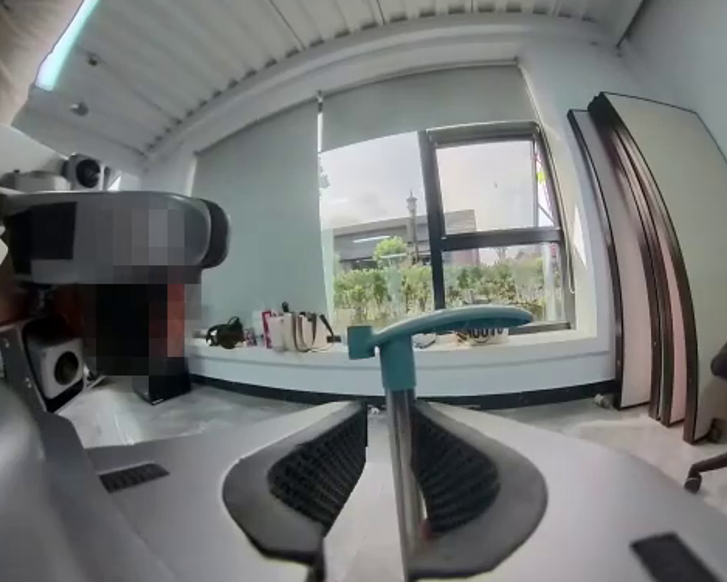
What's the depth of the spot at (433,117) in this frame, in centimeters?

156.1

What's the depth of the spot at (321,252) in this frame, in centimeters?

185.7

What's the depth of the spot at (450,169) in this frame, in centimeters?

161.2

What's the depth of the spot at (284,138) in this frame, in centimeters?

197.9

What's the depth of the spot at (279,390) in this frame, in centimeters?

174.3

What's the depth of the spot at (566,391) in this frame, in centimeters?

108.3

